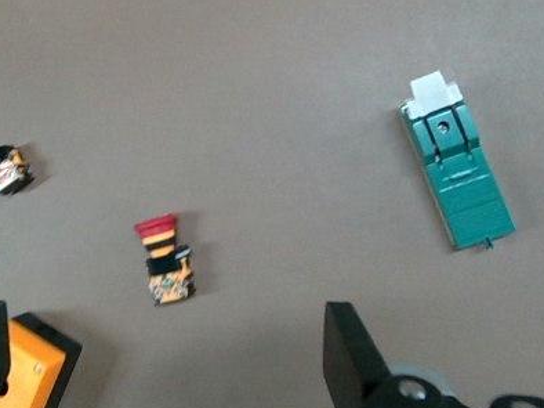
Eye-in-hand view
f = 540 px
The load switch appears at a camera distance of 15.9 in.
The estimate for the length of the load switch is 5.5 in.
The load switch has a width of 1.7 in.
The vector from the orange box at pixel (26, 375) to the load switch at pixel (457, 162) has a length of 15.6 in.
